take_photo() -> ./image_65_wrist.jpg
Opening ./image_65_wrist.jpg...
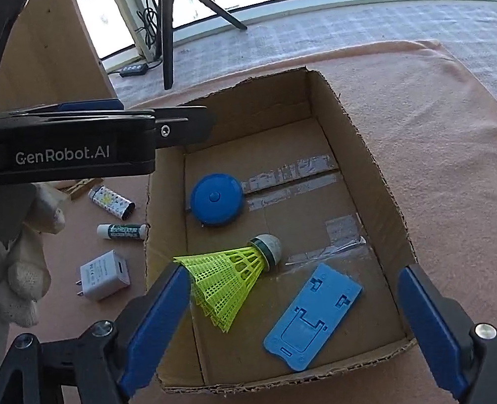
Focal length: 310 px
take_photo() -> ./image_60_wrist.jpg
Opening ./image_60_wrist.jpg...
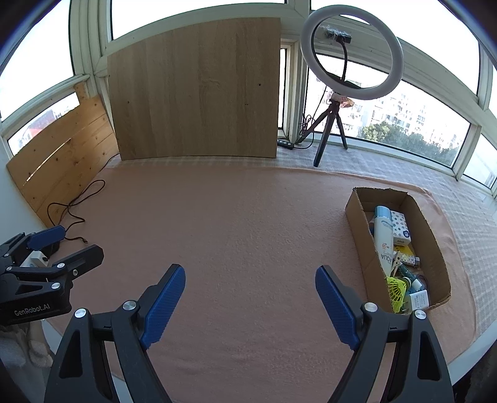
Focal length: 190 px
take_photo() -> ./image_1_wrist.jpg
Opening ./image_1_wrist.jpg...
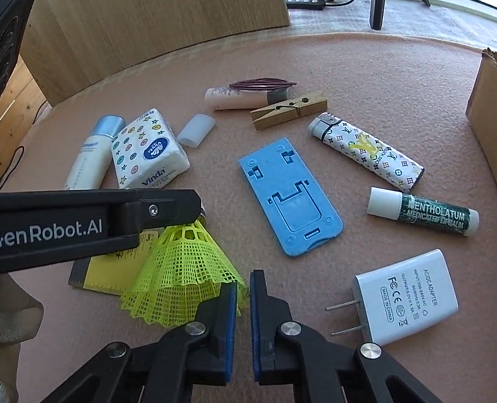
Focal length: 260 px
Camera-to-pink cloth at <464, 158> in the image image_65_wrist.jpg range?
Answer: Around 24.4 cm.
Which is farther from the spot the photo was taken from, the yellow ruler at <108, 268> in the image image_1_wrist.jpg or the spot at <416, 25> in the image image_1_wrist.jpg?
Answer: The spot at <416, 25> in the image image_1_wrist.jpg.
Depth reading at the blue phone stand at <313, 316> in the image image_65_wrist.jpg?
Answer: Around 20.3 cm.
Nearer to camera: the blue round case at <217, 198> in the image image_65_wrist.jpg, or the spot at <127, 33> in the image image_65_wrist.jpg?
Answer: The blue round case at <217, 198> in the image image_65_wrist.jpg.
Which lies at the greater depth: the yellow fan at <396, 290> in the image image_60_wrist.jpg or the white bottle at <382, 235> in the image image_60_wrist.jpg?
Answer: The white bottle.
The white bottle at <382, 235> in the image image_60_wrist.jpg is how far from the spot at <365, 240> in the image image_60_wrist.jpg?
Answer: Around 3.9 cm.
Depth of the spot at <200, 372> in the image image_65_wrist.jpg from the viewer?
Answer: Around 20.8 cm.
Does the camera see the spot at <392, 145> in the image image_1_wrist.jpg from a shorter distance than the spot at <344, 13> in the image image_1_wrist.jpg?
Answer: Yes.
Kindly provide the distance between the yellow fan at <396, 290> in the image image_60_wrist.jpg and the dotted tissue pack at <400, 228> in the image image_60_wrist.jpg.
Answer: Around 14.8 cm.
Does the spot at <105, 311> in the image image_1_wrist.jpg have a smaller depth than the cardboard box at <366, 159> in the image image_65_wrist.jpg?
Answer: Yes.
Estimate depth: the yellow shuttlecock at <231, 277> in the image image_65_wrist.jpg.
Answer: Around 21.1 cm.
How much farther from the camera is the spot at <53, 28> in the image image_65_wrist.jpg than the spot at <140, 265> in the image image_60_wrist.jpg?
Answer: 6.8 cm.
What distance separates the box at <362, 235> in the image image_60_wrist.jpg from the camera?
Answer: Around 29.4 cm.
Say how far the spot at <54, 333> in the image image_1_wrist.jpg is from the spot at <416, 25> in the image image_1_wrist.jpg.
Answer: Around 54.2 cm.
